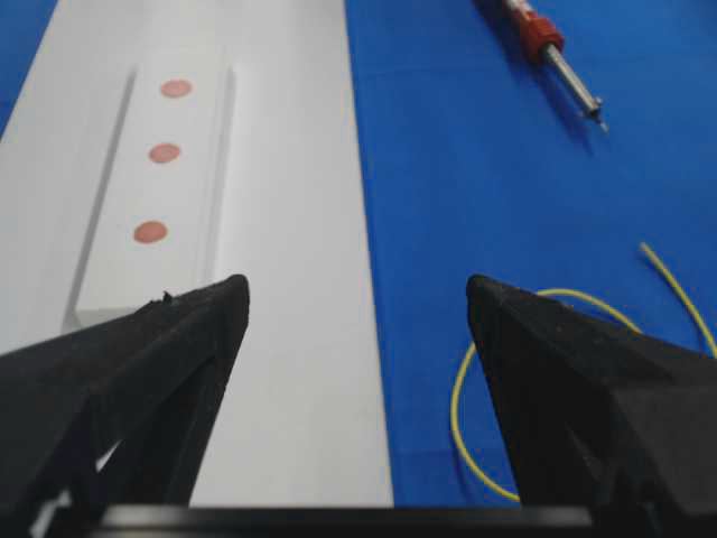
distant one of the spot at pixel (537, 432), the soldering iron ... The soldering iron
